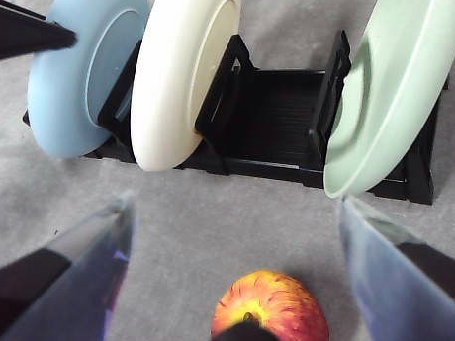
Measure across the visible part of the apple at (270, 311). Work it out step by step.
True size ~ 7.1 cm
Endpoints: (222, 296), (327, 330)
Size in the image = sqrt((327 - 222)**2 + (330 - 296)**2) = 110 px
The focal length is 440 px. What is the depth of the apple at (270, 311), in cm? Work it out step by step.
Depth = focal length * true size / size in the image = 440 * 7.1 / 110 = 28.4 cm
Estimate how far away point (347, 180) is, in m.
0.255
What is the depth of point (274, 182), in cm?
40.2
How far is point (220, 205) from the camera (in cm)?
41.1
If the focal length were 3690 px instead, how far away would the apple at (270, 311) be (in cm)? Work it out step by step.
Depth = focal length * true size / size in the image = 3690 * 7.1 / 110 = 238.2 cm
